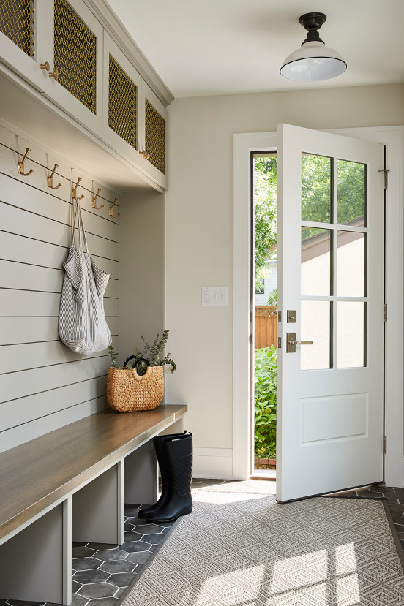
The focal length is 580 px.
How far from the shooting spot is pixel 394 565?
7.96 ft

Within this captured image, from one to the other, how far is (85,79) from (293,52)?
1085 millimetres

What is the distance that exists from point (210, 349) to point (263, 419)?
104cm

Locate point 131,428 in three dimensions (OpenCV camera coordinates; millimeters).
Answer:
(-357, 633, 2930)

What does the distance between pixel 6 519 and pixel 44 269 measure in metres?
1.32

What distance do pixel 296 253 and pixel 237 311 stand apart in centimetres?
64

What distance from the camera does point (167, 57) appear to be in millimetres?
3236

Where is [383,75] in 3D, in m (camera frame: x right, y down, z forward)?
(1.07, -1.34, 3.51)

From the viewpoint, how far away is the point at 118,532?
2.60m

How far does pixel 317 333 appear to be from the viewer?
3337 mm

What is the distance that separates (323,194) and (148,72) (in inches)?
47.8

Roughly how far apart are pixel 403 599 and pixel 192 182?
2653 mm

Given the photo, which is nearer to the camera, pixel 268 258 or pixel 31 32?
pixel 31 32

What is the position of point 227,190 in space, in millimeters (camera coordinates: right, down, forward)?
(167, -724, 3777)

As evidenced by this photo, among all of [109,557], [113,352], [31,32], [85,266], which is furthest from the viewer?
[113,352]

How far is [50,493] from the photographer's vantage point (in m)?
1.86

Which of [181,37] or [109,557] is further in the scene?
[181,37]

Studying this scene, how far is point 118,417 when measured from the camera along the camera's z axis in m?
3.22

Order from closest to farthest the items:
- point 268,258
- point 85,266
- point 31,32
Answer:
point 31,32
point 85,266
point 268,258

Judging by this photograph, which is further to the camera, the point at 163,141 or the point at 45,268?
the point at 163,141

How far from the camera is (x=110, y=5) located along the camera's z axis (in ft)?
8.80

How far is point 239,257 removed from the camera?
3.72m

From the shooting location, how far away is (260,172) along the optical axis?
5.32 meters
